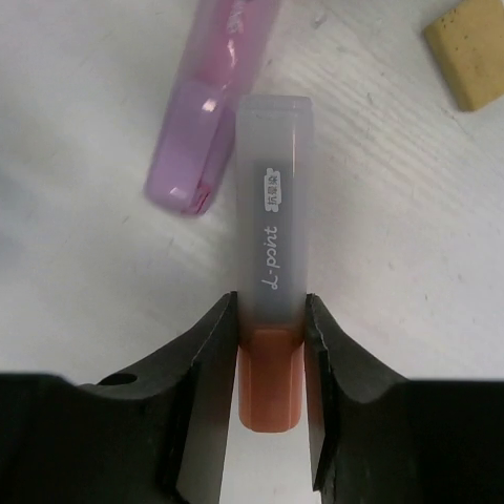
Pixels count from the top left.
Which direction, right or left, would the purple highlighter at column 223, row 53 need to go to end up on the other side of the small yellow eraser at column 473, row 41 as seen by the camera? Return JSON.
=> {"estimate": "right"}
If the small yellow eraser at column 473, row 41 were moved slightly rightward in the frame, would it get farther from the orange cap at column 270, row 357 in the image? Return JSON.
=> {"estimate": "yes"}
